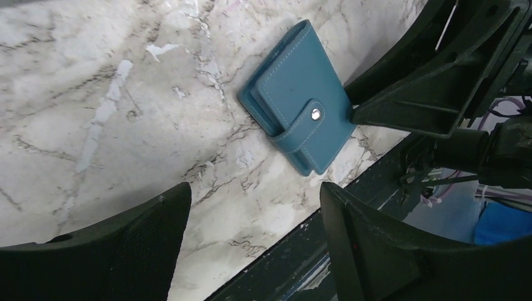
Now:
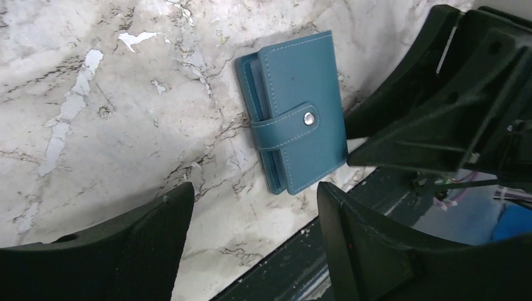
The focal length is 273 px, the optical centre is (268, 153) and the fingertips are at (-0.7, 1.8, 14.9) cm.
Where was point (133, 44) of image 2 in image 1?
[159, 55]
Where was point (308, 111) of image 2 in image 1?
[314, 108]
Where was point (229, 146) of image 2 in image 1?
[238, 146]
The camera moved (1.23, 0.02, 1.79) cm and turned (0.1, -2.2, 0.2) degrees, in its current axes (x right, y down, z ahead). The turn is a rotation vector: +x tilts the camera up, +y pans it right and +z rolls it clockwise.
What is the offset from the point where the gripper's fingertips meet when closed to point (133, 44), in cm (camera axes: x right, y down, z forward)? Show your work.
Same point in image 1: (159, 55)
Lens distortion: small
With the camera's turn undone = (159, 55) rotated by (-0.1, 2.2, -0.2) degrees = (171, 57)
Parallax in x = 171 − 133 = 38 px
Pixels from centre = 171 − 268 = -97 px
Depth = (focal length × move right − pixels from centre × move ahead) / parallax = (273 × 1.23 − (-97) × 1.79) / 38 = (335.79 − (-173.63)) / 38 = 509.42 / 38 = 13.4 cm
Right of the camera = (x − centre x) × depth / focal length = (133 − 268) × 13.4 / 273 = -6.6 cm
Down from the camera = (y − centre y) × depth / focal length = (44 − 153) × 13.4 / 273 = -5.4 cm
Offset = (right, down, depth) − fingertips = (-6.6, -5.4, 13.4) − (-0.7, 1.8, 14.9) = (-5.9, -7.2, -1.5) cm
Is that point where the fingertips would close? no
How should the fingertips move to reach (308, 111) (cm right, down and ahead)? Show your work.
Same point in image 1: (314, 108)
Lens distortion: too large to triangulate
Estimated depth ≈ 18.8 cm
Right of the camera = (x − centre x) × depth / focal length = (308 − 268) × 18.8 / 273 = 2.8 cm
Down from the camera = (y − centre y) × depth / focal length = (111 − 153) × 18.8 / 273 = -2.9 cm
Offset = (right, down, depth) − fingertips = (2.8, -2.9, 18.8) − (-0.7, 1.8, 14.9) = (3.5, -4.7, 3.9) cm
Is that point where the fingertips would close? no
